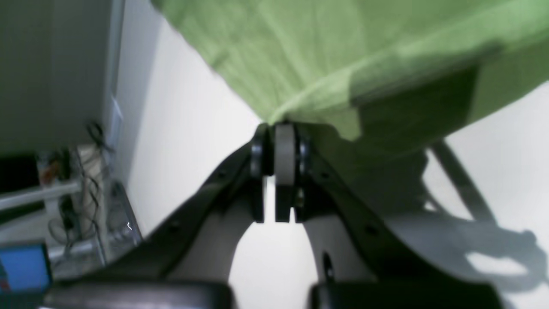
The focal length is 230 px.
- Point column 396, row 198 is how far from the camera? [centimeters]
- 12.3 cm
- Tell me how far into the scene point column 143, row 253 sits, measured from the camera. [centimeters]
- 5.4 cm
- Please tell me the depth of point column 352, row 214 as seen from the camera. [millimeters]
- 68 mm
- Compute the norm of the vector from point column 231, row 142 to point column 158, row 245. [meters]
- 0.171 m
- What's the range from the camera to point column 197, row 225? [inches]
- 2.5 in
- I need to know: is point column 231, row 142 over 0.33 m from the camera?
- no
